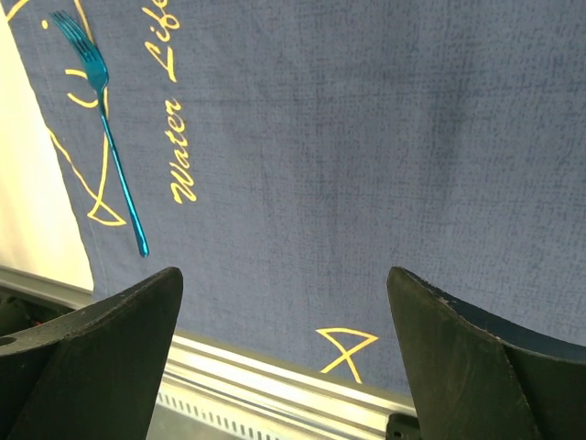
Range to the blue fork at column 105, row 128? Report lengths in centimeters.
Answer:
about 30.9 cm
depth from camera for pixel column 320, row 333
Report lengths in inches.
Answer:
about 11.8 in
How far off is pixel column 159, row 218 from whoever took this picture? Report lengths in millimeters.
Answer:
about 326 mm
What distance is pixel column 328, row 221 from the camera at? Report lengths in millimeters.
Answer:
about 255 mm
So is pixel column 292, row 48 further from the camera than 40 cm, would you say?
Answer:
no
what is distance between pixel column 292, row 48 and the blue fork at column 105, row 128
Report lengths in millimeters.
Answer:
about 188 mm
